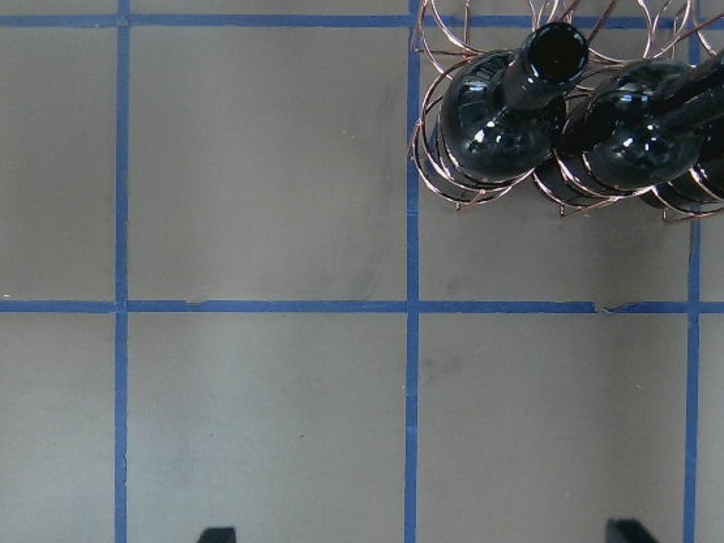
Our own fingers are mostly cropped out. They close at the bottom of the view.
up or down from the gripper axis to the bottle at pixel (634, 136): Up.
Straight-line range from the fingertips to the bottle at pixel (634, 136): 27.2 centimetres.
